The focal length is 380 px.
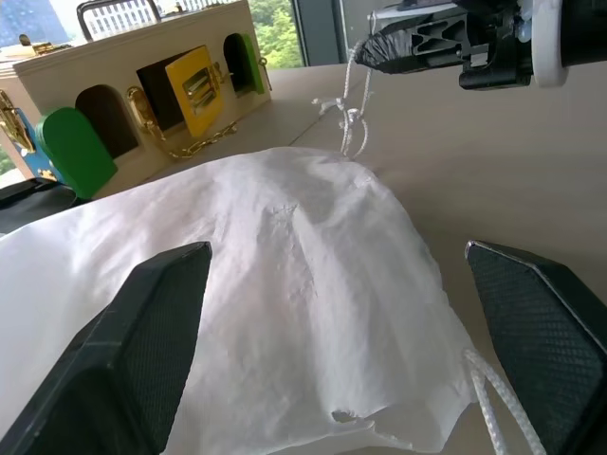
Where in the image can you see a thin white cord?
(357,94)

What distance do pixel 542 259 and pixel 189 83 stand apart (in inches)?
16.69

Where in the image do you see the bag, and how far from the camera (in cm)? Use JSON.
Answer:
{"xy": [285, 283], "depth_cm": 14.2}

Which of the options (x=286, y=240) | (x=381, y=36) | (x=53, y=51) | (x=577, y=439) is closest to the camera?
(x=577, y=439)

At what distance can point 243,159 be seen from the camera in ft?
0.74

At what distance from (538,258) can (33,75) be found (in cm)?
41.6

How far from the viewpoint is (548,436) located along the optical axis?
0.07 m

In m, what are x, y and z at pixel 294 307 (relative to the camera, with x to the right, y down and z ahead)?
(-0.004, 0.028, 0.134)

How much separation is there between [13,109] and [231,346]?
1.252ft

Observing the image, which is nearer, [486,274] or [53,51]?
[486,274]

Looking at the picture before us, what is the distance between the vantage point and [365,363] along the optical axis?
0.11 meters

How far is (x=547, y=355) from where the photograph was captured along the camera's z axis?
0.07 m

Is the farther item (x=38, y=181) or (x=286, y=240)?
(x=38, y=181)

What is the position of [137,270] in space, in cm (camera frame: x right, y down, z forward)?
(-3.4, 0.8, 7.5)

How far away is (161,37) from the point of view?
0.40m

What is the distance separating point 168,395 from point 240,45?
51.1 cm

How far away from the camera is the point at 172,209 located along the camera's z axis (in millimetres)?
190

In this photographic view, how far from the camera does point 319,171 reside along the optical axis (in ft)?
0.69

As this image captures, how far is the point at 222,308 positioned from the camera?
13.7 centimetres
